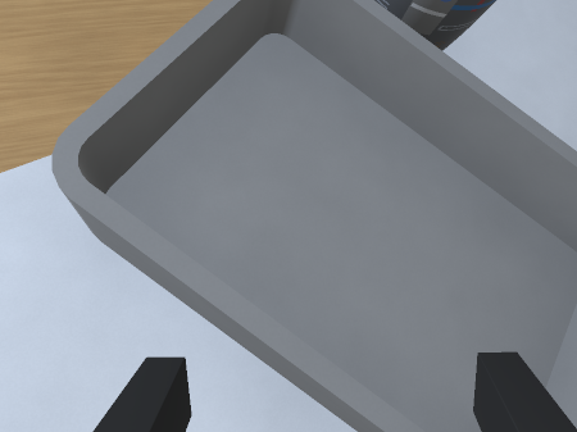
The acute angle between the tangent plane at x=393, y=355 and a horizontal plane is 0°.
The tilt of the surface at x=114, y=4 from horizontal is 0°.
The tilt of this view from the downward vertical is 20°.
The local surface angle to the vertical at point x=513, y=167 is 0°.
